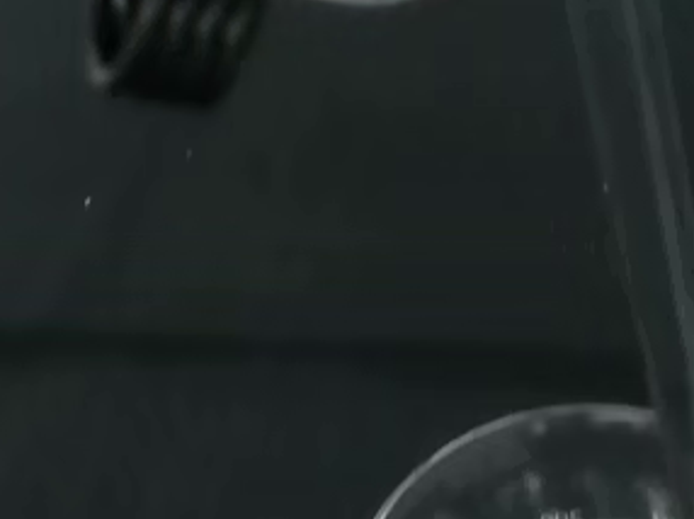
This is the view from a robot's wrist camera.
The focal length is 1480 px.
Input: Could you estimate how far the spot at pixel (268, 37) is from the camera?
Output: 56.6 cm
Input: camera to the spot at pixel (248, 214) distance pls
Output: 48.4 cm
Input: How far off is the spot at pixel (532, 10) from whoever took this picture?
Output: 53.6 cm
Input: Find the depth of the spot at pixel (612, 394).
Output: 38.8 cm
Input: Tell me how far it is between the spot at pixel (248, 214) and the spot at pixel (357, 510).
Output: 13.6 cm
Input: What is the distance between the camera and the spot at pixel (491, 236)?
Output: 44.6 cm
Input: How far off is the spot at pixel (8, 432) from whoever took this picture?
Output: 43.1 cm
